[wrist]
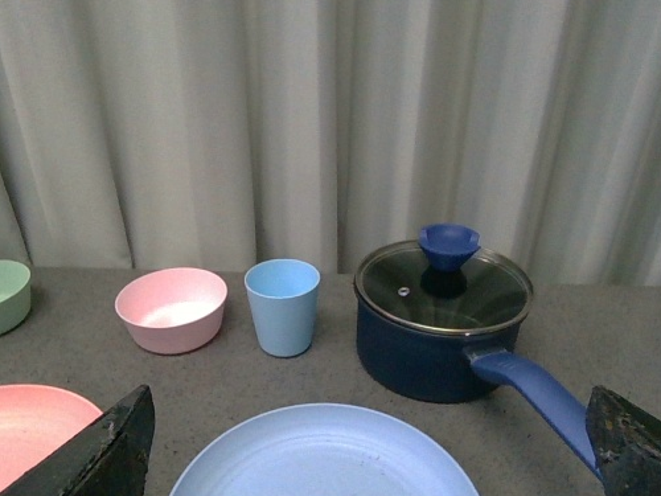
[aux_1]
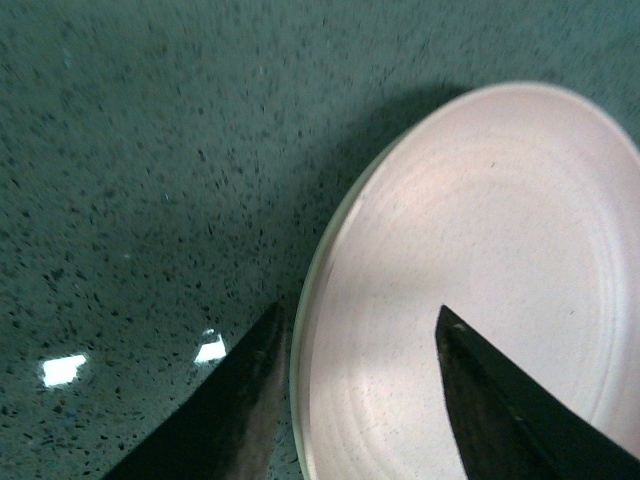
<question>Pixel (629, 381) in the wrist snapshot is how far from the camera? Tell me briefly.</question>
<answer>Roughly 21.1 inches from the viewpoint.</answer>
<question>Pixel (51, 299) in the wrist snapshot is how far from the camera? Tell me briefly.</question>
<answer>Looks like 25.7 inches.</answer>
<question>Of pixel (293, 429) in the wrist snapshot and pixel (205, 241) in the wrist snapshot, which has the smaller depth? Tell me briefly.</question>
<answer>It looks like pixel (293, 429) in the wrist snapshot is nearer.</answer>
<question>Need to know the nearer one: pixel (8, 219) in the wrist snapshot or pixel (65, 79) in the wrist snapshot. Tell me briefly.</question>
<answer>Pixel (65, 79) in the wrist snapshot.</answer>
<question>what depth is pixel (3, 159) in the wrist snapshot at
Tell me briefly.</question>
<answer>Roughly 25.8 inches from the viewpoint.</answer>
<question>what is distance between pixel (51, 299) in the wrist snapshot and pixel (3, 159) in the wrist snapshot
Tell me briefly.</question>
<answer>Close to 7.4 inches.</answer>
